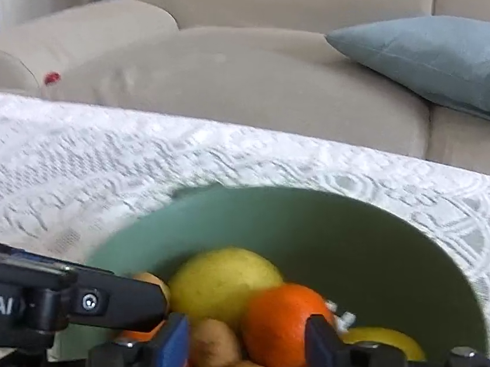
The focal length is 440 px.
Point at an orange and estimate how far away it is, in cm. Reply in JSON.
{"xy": [284, 329], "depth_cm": 19.3}
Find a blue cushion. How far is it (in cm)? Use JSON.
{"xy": [471, 72], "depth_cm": 55.8}
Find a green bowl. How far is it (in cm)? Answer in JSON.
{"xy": [371, 236], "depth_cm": 24.8}
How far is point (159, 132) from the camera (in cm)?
53.8
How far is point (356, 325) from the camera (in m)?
0.268
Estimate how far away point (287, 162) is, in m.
0.470
